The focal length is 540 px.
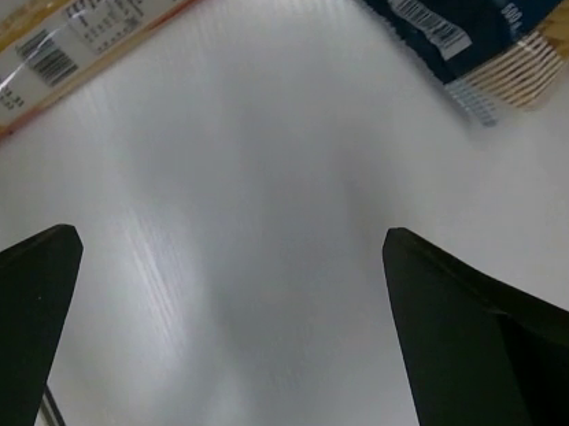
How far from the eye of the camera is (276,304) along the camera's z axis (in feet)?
1.143

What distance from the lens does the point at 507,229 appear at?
33.0 cm

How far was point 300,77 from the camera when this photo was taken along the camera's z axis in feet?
0.980

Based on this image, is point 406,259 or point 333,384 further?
point 333,384

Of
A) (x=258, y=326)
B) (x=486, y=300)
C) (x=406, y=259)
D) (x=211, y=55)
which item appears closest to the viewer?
(x=486, y=300)

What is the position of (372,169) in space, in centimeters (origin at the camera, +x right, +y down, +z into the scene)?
(5.1, -2.6, 31.7)

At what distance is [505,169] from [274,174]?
133 millimetres

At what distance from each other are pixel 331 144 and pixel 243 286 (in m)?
0.106

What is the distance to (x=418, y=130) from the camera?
309 mm

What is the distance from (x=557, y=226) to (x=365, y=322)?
0.128 m

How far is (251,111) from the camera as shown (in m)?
0.305

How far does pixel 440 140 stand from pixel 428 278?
0.696 ft

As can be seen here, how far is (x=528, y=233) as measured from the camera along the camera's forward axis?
330 millimetres

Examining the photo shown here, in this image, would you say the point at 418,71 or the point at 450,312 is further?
the point at 418,71

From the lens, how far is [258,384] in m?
0.369

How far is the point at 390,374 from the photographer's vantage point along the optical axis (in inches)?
14.40

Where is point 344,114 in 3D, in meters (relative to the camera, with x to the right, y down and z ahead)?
(0.034, -0.056, 0.306)

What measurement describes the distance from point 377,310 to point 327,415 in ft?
0.283

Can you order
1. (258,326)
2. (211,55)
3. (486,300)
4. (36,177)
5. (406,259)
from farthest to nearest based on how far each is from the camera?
(258,326) > (36,177) > (211,55) > (406,259) > (486,300)

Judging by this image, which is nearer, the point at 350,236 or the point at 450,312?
the point at 450,312

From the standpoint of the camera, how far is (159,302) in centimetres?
34.9

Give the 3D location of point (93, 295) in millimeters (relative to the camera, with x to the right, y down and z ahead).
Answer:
(-124, 53, 348)

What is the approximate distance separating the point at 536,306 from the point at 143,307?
0.293 meters
